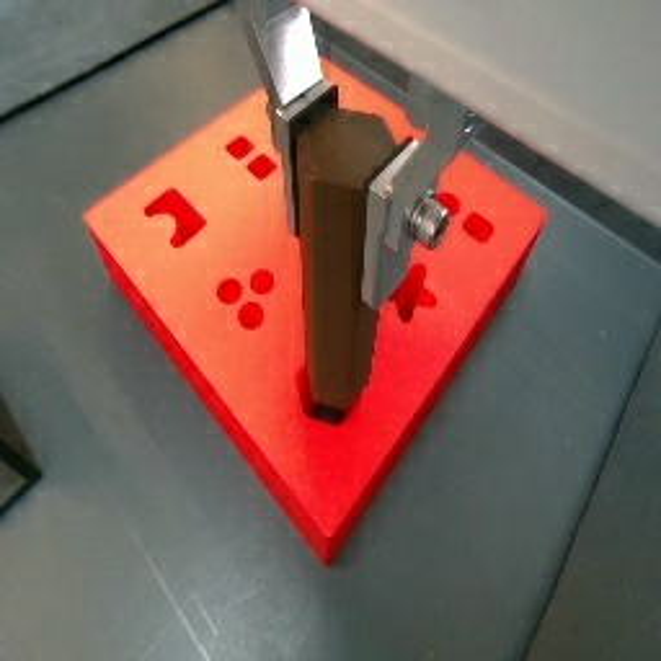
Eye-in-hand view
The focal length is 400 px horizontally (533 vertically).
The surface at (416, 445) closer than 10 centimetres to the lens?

No

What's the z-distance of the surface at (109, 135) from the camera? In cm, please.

Approximately 38.2 centimetres

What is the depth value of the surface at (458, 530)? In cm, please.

Approximately 23.2 centimetres

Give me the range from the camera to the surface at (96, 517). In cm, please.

Approximately 22.9 centimetres

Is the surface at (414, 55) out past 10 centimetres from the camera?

No

